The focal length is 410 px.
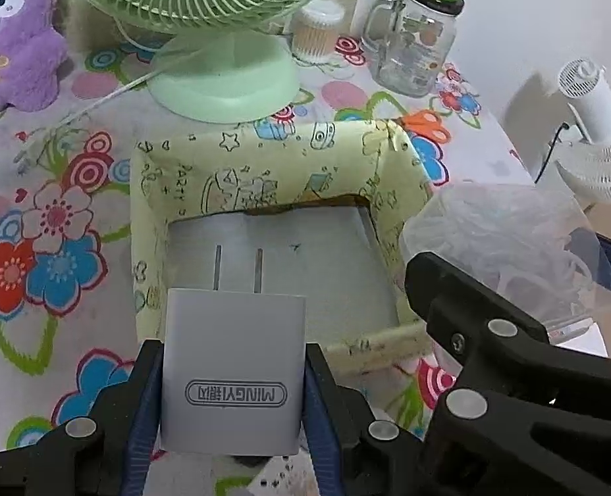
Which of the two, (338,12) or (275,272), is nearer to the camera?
(275,272)

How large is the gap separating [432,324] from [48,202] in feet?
1.121

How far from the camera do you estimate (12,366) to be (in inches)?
9.39

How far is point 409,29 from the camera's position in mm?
402

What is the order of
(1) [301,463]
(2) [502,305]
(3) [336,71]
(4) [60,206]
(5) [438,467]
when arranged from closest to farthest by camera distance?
(5) [438,467]
(2) [502,305]
(1) [301,463]
(4) [60,206]
(3) [336,71]

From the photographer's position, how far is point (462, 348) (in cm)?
8.9

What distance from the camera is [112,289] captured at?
0.288 metres

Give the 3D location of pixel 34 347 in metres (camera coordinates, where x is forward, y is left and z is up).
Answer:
(0.250, 0.202, -0.078)

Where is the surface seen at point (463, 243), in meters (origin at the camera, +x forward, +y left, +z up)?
(0.126, -0.052, 0.001)

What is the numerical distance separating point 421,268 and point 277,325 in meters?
0.045

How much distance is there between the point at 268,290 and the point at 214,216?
0.076 metres

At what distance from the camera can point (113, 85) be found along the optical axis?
398 millimetres

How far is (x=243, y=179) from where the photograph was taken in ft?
0.948

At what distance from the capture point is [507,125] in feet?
2.789

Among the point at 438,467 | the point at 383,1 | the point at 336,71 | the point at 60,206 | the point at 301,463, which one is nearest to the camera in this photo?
the point at 438,467

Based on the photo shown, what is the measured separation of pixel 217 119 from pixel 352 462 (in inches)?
14.93

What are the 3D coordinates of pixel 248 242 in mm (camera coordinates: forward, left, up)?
(324, 46, 4)

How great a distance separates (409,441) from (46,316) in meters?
0.293

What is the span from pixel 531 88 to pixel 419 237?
2.793 feet

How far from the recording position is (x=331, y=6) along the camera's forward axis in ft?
1.399

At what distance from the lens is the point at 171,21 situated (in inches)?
10.39

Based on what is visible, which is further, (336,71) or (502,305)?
(336,71)

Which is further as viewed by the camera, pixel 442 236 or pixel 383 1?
pixel 383 1
